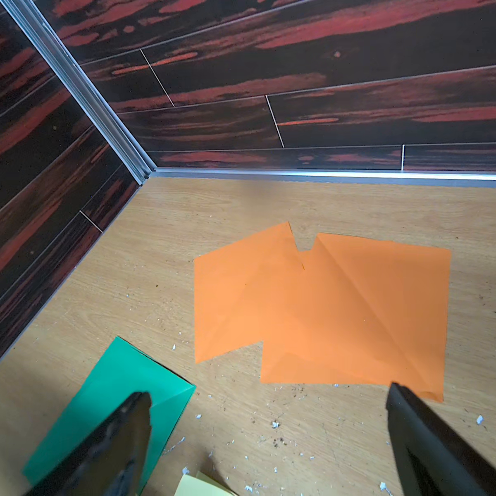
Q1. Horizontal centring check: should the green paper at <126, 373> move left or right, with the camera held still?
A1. right

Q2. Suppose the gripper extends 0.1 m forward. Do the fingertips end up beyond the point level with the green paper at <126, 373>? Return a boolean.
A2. false

